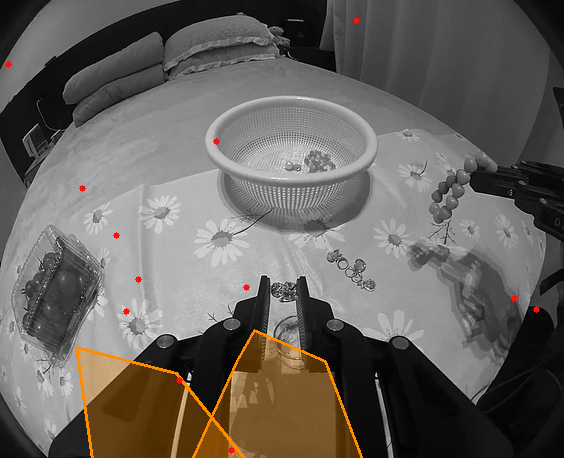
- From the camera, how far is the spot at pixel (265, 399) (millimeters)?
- Approximately 137 millimeters
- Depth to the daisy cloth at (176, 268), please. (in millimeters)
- Approximately 208 millimeters
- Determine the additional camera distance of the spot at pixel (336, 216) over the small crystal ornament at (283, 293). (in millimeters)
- Approximately 55 millimeters
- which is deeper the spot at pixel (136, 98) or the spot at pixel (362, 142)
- The spot at pixel (136, 98)
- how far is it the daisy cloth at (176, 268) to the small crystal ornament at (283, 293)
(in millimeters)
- Approximately 115 millimeters
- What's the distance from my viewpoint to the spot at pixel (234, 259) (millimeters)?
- Approximately 218 millimeters
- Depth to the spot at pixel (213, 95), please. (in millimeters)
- Approximately 546 millimeters
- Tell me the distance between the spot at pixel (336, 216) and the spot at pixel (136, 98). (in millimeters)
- Approximately 1047 millimeters
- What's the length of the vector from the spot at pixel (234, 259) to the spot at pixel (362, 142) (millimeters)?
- Approximately 211 millimeters
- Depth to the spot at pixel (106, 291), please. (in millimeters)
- Approximately 185 millimeters
